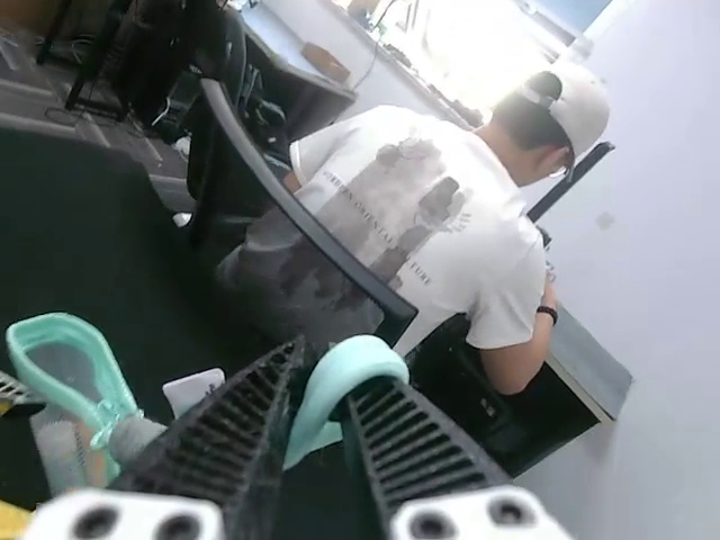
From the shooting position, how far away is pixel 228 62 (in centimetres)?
124.7

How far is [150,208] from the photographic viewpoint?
0.75 meters

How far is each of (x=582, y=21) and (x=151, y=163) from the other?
68.46 inches

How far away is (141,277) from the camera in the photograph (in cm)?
63.6

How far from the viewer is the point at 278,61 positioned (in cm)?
198.9

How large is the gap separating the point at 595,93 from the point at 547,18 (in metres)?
1.41

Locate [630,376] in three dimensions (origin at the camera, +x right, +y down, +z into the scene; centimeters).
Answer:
(99.1, 39.9, 183.0)

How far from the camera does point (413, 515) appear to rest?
0.07 metres

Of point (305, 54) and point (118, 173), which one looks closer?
point (118, 173)

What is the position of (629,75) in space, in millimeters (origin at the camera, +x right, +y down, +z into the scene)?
(995, -678, 1842)

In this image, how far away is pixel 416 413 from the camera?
101mm

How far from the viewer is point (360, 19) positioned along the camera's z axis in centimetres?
242.2

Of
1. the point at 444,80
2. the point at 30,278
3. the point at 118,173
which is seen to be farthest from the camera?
the point at 444,80

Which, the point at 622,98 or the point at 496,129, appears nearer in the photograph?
the point at 496,129

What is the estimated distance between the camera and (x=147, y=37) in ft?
6.94

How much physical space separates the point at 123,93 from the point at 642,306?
2.24m

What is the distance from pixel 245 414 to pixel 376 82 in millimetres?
2452
